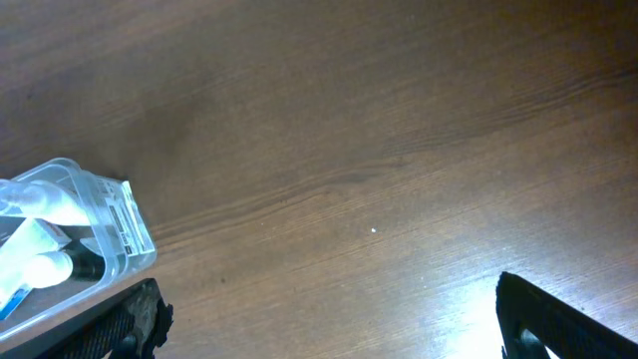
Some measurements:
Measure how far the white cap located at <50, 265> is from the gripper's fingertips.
roughly 0.303 metres

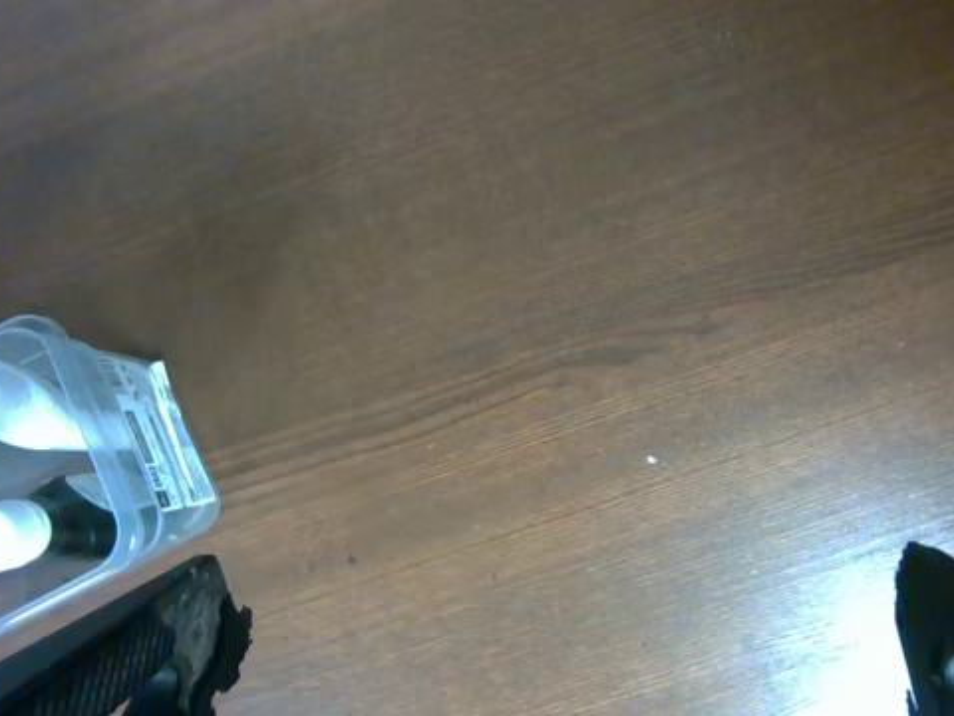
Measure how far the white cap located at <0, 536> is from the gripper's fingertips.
roughly 0.304 metres

